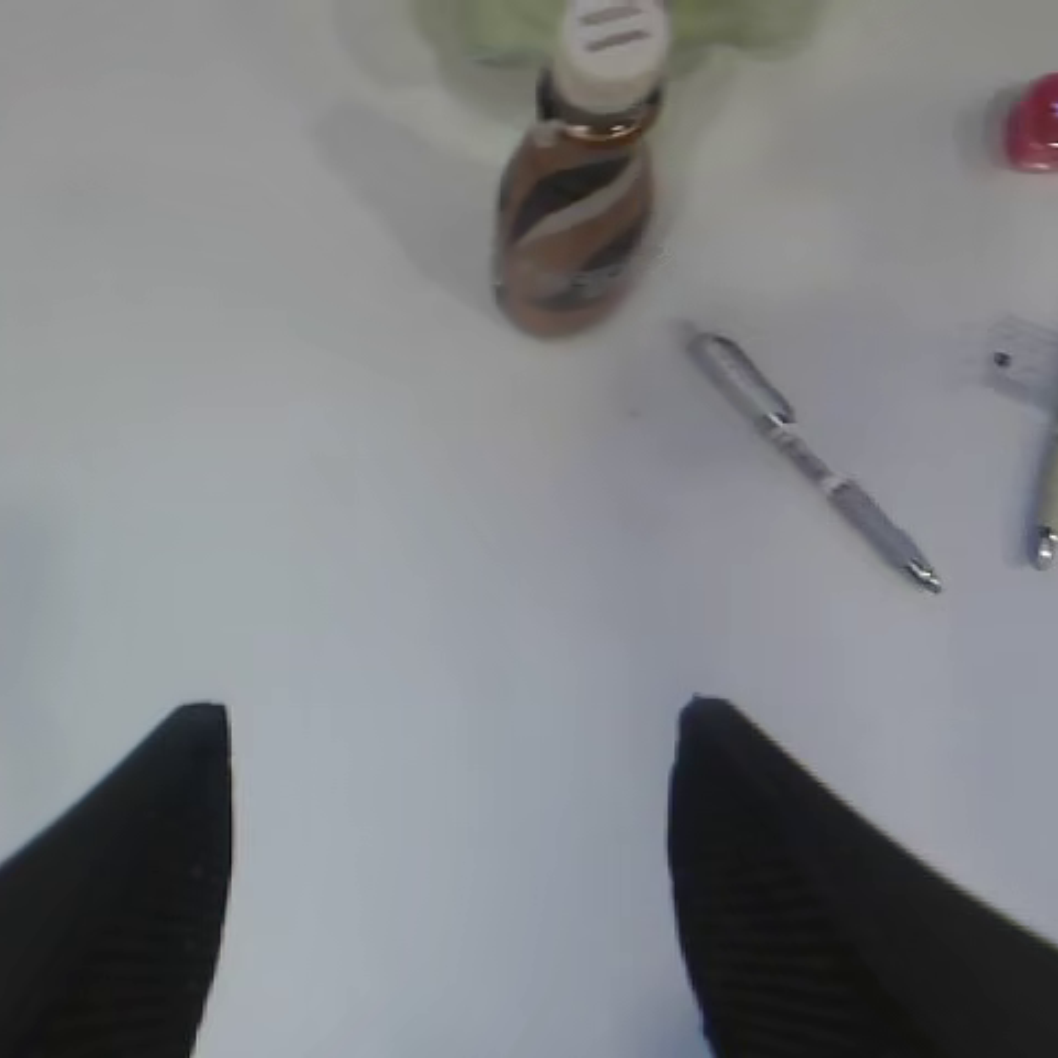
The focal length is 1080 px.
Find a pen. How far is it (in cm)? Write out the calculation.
Pixel: (721, 358)
Edge pixels: (698, 333), (934, 592)
Size in the image = √((934 - 698)² + (592 - 333)²) = 350 px
Actual size ≈ 13.7 cm
Distance = focal length · actual size / size in the image = 1080 · 13.7 / 350 = 42.3 cm
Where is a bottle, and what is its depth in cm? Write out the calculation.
Pixel: (578, 186)
Edge pixels: (511, 159), (652, 173)
Size in the image = √((652 - 511)² + (173 - 159)²) = 142 px
Actual size ≈ 4.7 cm
Distance = focal length · actual size / size in the image = 1080 · 4.7 / 142 = 35.7 cm
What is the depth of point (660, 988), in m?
0.397
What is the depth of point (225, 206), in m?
0.476
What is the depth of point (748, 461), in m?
0.442
